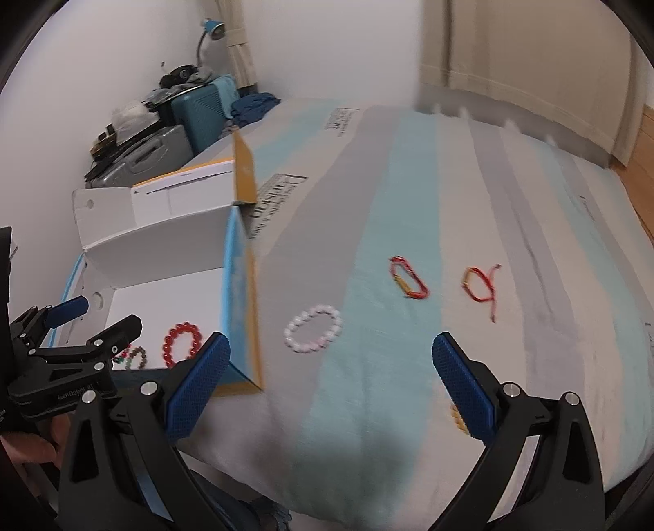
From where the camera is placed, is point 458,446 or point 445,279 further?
point 445,279

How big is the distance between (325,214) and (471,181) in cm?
41.9

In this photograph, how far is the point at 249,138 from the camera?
2.836 feet

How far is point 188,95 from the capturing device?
2.411ft

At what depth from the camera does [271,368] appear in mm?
296

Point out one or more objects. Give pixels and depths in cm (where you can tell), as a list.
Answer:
- box (241,294): 29.0 cm
- white bead bracelet (313,330)

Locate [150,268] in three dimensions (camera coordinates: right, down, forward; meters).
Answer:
(-0.335, 0.005, 0.369)

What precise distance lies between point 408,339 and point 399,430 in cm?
12.2

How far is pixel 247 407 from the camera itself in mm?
262

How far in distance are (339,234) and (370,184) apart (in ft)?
0.655

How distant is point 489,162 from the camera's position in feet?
2.196

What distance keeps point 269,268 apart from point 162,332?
0.213 metres

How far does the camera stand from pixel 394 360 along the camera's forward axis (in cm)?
29.7

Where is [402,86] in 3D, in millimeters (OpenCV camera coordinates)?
(311, -824, 913)

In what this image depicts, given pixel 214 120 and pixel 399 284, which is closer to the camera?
pixel 399 284

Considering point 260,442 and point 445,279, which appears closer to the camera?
point 260,442

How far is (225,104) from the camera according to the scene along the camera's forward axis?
938 mm

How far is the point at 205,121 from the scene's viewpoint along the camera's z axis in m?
0.871
